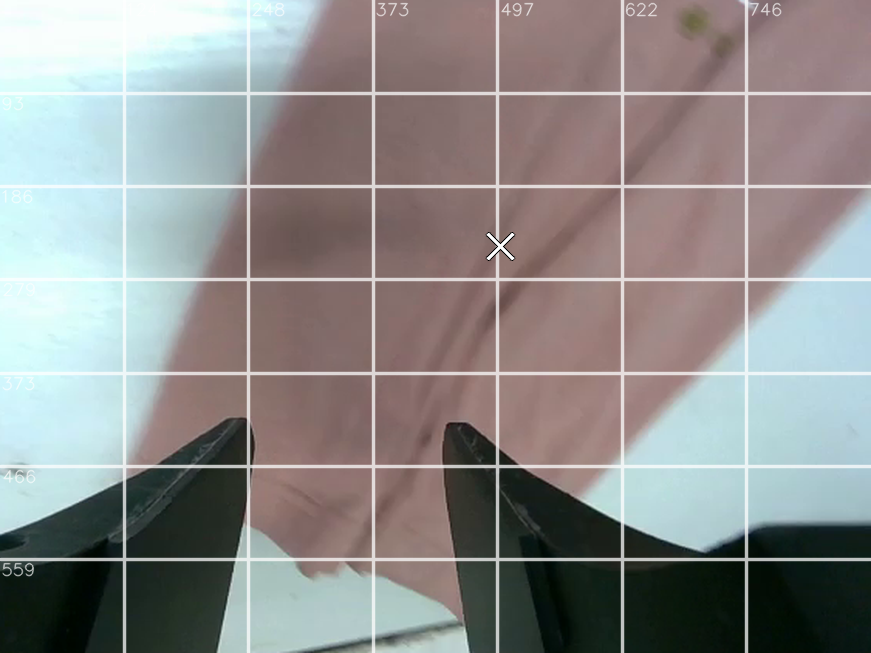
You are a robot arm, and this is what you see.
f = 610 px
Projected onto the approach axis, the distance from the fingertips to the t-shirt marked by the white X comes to one hundred sixteen millimetres.
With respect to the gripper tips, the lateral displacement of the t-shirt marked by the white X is fifty-nine millimetres to the right.
